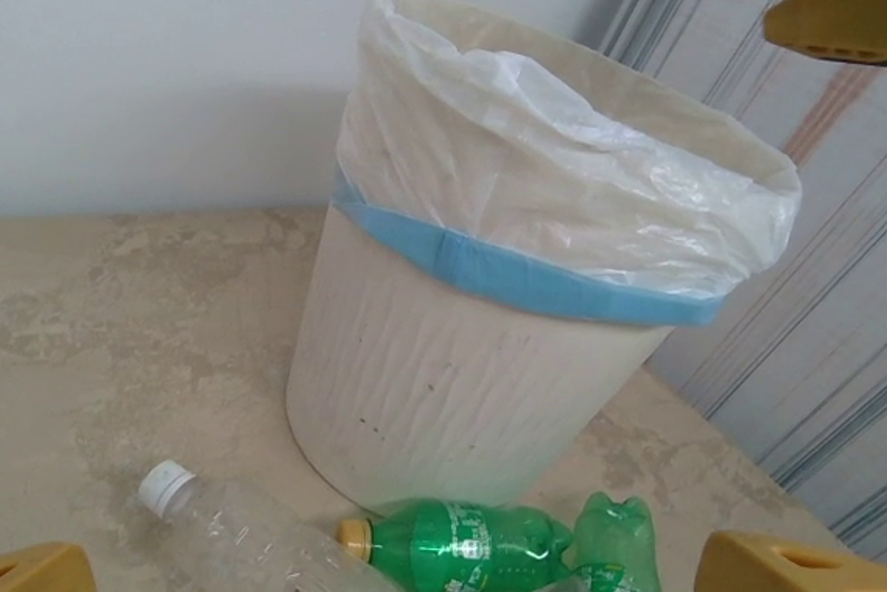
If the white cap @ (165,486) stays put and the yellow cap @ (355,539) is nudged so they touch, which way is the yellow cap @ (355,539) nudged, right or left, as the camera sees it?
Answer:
left
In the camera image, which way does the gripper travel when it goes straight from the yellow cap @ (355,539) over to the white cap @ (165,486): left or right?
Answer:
left
